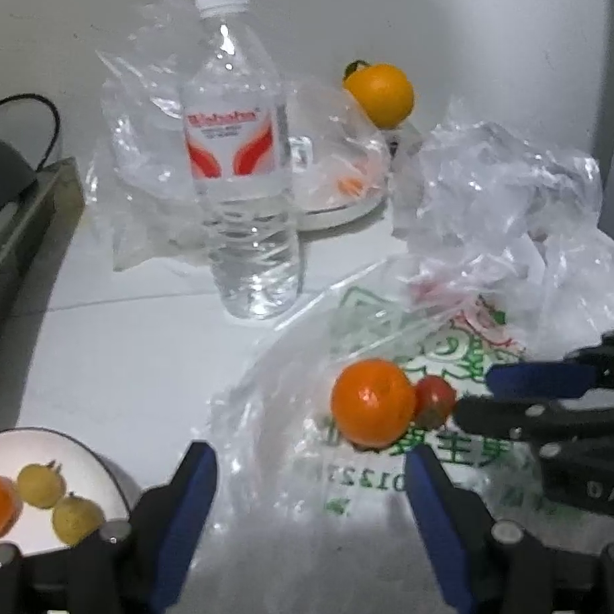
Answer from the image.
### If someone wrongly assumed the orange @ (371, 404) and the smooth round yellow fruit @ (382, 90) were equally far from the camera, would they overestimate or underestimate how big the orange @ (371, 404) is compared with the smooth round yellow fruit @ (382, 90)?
overestimate

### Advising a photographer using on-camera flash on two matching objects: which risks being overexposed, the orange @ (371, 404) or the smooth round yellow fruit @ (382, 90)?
the orange

